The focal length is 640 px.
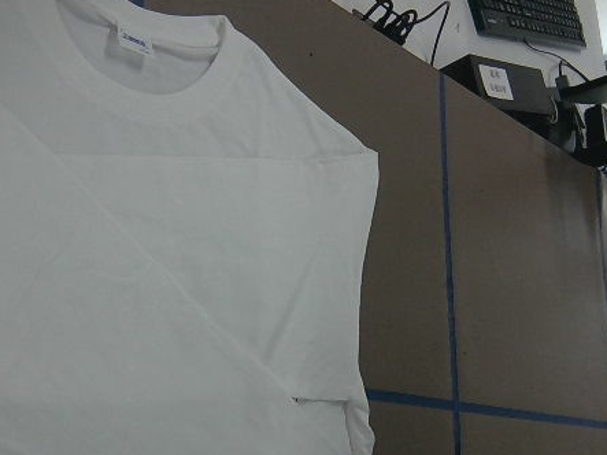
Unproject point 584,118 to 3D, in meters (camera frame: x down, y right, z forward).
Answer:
(-0.213, 0.550, 1.288)

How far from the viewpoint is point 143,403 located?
0.42m

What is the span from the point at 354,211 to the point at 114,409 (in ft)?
1.01

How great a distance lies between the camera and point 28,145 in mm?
413

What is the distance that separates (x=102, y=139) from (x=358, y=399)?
30.4 cm

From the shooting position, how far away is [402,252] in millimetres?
659

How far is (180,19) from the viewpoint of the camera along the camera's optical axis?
20.91 inches

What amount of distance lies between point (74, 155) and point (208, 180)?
0.366 ft

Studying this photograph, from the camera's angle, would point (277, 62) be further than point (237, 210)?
Yes

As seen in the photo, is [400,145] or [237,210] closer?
[237,210]

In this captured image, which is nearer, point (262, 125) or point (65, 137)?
point (65, 137)

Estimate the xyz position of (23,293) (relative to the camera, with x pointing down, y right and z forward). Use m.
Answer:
(0.041, -0.173, 0.385)

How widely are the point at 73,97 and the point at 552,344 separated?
25.97 inches

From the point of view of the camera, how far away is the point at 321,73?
2.107ft

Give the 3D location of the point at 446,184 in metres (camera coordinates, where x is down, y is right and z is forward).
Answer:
(-0.049, 0.164, 0.748)

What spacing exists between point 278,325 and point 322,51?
0.29 m

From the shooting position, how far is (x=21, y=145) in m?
0.41

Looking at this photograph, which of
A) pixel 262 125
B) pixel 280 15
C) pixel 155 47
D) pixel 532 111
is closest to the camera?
pixel 155 47

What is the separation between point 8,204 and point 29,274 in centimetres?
4.6

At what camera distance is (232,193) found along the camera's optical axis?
0.52 metres

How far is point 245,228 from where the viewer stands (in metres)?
0.52

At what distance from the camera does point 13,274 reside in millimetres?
384

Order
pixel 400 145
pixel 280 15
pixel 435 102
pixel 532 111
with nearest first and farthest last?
pixel 280 15, pixel 400 145, pixel 435 102, pixel 532 111
